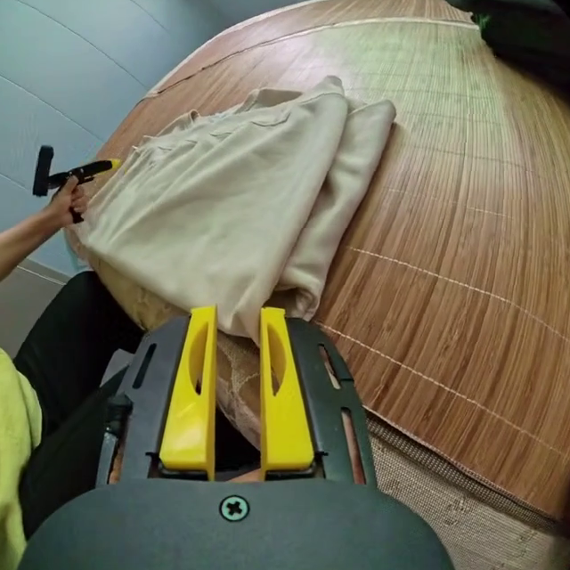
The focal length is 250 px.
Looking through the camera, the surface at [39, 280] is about 129.0 centimetres away.
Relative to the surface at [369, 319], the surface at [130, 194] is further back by 22.4 centimetres.
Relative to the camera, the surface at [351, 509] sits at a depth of 4.0 centimetres.
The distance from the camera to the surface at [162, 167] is 41.6 centimetres.
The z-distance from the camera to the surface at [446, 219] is 19.2 centimetres.
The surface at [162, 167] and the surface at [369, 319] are 45.4 centimetres apart.
